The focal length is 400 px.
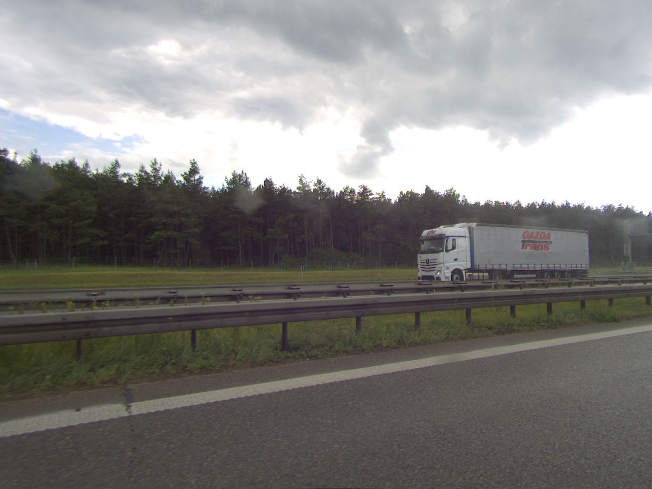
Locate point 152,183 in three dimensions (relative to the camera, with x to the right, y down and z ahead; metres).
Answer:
(-20.37, -6.85, 48.14)

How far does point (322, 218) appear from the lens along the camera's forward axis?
6444 centimetres

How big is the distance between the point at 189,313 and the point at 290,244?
53.6 meters

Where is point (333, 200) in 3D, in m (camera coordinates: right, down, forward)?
(1.10, -5.62, 53.12)

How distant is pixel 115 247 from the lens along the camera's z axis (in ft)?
175

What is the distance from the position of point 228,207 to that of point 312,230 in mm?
18498

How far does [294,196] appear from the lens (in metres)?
54.7

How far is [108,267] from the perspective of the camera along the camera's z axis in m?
40.5

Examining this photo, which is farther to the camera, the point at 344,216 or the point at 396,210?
the point at 396,210

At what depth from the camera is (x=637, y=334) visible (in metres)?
7.08

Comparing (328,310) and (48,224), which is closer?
(328,310)

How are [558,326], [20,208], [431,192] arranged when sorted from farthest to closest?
[431,192] > [20,208] > [558,326]

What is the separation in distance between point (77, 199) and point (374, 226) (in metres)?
36.4

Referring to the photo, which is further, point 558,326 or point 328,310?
point 558,326

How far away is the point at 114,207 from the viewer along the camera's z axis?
48308mm

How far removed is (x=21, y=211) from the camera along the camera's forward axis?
4097cm

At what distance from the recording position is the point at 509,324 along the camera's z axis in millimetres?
7663

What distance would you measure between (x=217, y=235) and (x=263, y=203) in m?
8.29

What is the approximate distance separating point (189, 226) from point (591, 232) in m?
40.8

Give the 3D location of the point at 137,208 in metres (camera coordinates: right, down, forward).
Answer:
(-22.33, -4.07, 48.48)

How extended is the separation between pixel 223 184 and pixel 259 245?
31.9ft

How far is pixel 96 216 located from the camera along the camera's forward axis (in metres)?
53.6

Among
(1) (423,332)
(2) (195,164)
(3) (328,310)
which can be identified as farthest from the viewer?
(2) (195,164)
